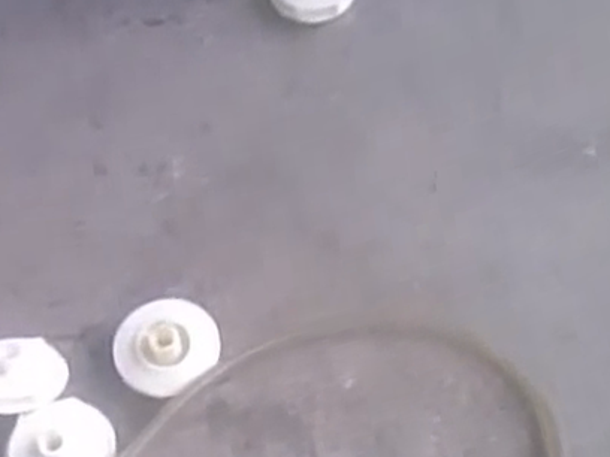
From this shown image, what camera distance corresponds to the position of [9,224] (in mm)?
626

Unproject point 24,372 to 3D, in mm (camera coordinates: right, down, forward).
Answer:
(-147, 76, 547)

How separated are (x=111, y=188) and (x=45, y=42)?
12.9 cm

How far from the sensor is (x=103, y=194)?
63.5 centimetres

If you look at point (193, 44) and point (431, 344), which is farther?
point (193, 44)

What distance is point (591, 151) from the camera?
0.658 meters

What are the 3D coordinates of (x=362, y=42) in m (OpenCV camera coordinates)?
(0.038, -0.122, 0.694)

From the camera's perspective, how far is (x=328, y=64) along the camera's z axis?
68.1 centimetres

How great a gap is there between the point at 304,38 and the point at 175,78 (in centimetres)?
8.8

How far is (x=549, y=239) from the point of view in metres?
0.623

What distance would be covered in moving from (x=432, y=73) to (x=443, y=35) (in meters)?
0.038

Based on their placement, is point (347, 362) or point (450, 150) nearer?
point (347, 362)

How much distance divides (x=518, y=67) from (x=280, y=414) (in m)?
0.288

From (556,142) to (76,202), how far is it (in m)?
0.299

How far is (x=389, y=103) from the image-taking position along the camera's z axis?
2.196 ft

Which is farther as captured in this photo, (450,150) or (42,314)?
(450,150)

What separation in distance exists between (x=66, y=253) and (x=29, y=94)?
12.4 centimetres

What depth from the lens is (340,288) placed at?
0.602 meters

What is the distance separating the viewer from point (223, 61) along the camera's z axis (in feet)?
2.244

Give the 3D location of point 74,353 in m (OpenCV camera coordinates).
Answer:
(-0.129, 0.070, 0.581)

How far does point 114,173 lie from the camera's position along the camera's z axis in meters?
0.640
